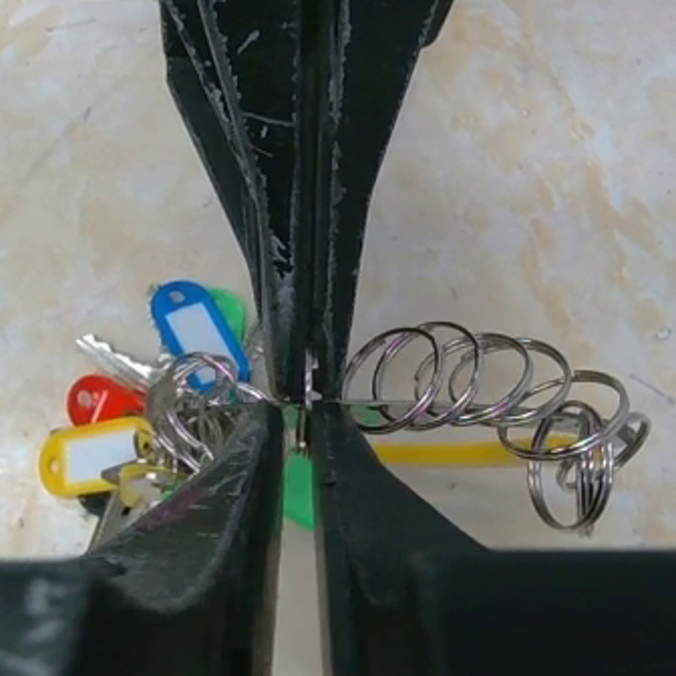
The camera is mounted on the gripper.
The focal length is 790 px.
In the picture, would the yellow tag near 77,455 be moved right or left to get to the blue tag near 190,320? -> right
What lateral direction should the gripper take to retreat from the red-tagged key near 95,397? -> right
To get to the blue tag near 190,320, does the yellow tag near 77,455 need to travel up or down in the frame? -> up
Looking at this image, if the gripper moves 3.8 cm forward, will the fingertips stop short of the blue tag near 190,320? Reply YES or NO. -> YES
